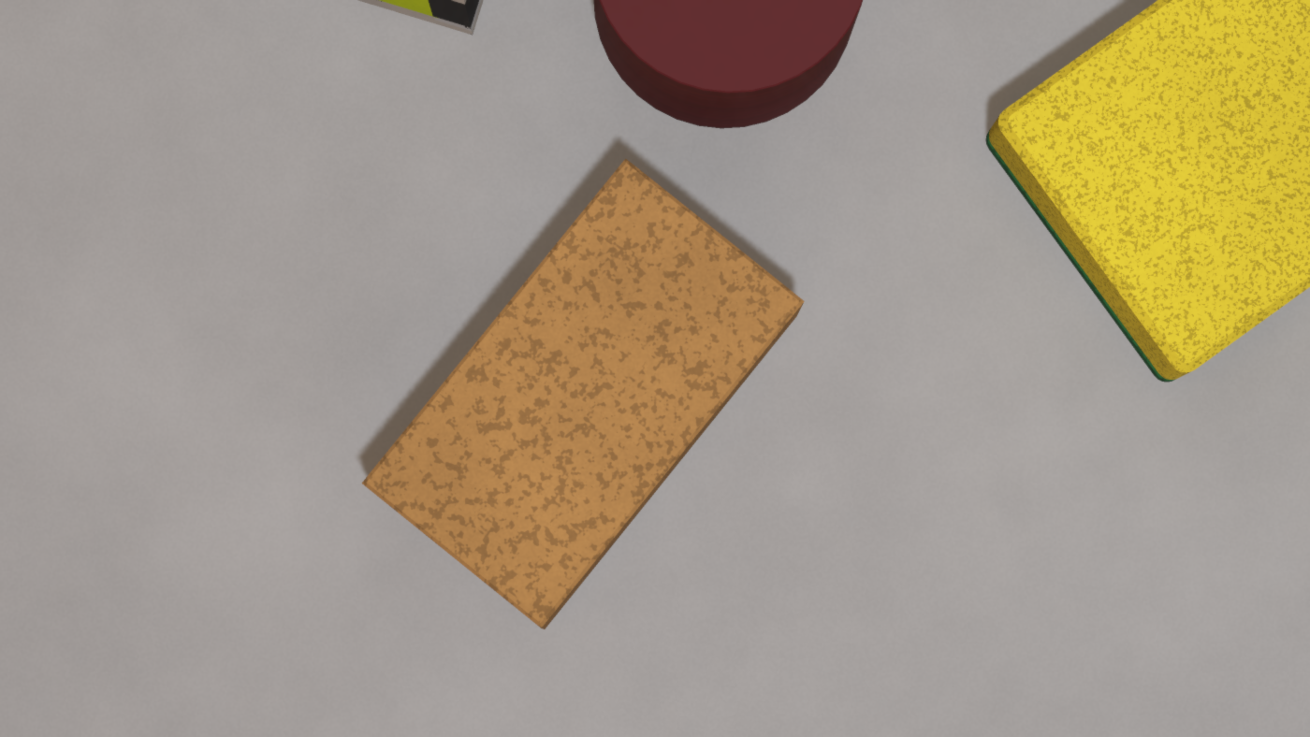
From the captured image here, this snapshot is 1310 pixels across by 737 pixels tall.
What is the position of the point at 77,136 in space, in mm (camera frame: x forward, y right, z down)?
(813, -134, -54)

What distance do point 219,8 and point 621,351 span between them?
0.131 meters

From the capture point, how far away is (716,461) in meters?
0.808

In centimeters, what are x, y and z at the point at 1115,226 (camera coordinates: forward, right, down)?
(78.3, 10.3, -3.2)

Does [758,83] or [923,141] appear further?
[923,141]

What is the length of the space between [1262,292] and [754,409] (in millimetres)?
119

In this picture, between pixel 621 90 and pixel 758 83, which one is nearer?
pixel 758 83

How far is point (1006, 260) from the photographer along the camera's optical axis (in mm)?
813

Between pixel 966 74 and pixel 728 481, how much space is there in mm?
110

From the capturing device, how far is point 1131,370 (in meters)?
0.811

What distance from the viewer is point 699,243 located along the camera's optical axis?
77.6 cm

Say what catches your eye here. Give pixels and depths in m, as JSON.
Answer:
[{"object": "box", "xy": [584, 394], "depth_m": 0.773}]

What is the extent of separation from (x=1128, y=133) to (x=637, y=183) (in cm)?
11.1

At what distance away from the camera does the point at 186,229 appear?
812 mm

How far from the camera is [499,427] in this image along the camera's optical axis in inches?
30.41

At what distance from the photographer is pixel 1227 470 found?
80.9cm

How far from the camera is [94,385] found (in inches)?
31.83
